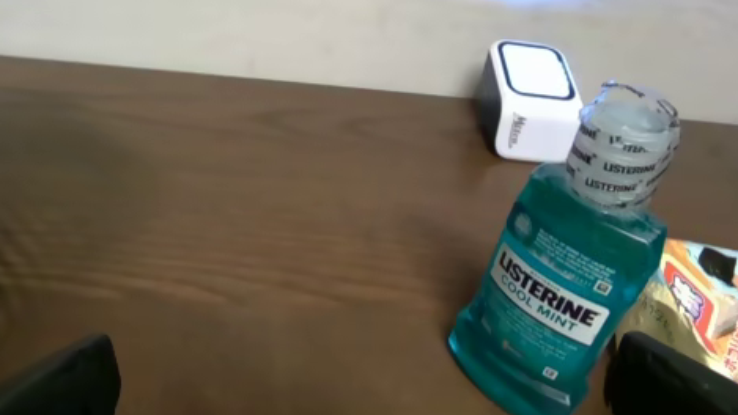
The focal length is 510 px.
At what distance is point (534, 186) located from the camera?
0.771ft

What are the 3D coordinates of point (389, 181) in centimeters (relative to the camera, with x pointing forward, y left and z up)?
(45.7, -1.8, 2.4)

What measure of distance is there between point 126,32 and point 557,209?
51.5 cm

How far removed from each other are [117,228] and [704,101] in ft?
2.311

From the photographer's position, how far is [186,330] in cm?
29.9

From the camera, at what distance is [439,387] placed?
0.295 metres

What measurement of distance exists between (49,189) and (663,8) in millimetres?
658

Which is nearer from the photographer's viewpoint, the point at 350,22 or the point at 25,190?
the point at 25,190

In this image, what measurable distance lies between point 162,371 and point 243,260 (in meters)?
0.095

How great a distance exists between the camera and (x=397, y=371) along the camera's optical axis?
0.982 ft

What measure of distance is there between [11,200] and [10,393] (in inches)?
14.15

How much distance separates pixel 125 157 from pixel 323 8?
0.879ft

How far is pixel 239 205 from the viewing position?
399 millimetres

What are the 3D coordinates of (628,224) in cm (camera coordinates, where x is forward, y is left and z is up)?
(21.4, -10.7, -0.7)

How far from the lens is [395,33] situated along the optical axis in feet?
1.888

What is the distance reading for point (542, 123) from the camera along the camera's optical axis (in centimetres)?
49.4

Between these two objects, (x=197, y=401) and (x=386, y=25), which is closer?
(x=197, y=401)

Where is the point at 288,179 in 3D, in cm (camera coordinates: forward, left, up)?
(43.6, 6.9, 2.4)

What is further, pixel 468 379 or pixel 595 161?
pixel 468 379

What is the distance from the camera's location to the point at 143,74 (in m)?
0.559

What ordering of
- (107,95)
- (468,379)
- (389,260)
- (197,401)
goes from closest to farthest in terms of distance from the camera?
1. (197,401)
2. (468,379)
3. (389,260)
4. (107,95)

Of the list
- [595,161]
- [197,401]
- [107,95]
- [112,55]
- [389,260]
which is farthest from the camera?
[112,55]

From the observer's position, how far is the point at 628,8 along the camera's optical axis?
0.584m
